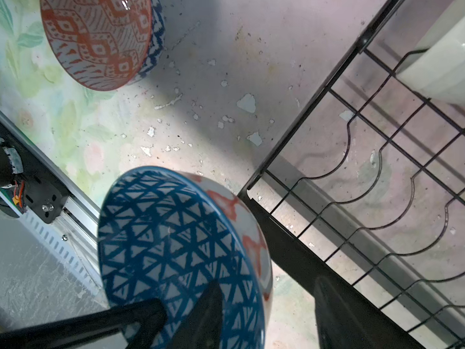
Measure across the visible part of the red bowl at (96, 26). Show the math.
Real span ≈ 11.0 cm
Edges: (44, 28), (164, 28)
Apparent span = 164 - 44 = 120 px
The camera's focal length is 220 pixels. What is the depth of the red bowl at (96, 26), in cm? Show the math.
Depth = focal length × real span / apparent span = 220 × 11.0 / 120 = 20.2 cm
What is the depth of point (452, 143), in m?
0.188
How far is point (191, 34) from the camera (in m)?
0.230
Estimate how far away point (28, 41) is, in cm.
28.2
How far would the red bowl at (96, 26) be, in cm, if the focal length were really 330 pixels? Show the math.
Depth = focal length × real span / apparent span = 330 × 11.0 / 120 = 30.2 cm
